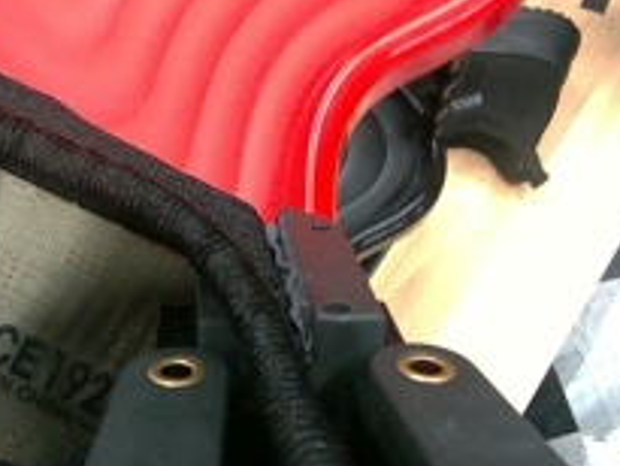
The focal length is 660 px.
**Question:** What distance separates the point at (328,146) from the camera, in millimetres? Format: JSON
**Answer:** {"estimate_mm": 239}

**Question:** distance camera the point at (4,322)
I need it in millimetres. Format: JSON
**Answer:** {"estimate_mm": 126}

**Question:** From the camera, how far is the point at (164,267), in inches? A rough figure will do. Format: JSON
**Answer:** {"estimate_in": 5}

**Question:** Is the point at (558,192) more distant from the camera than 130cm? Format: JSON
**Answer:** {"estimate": false}

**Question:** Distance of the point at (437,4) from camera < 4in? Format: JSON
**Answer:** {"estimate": false}

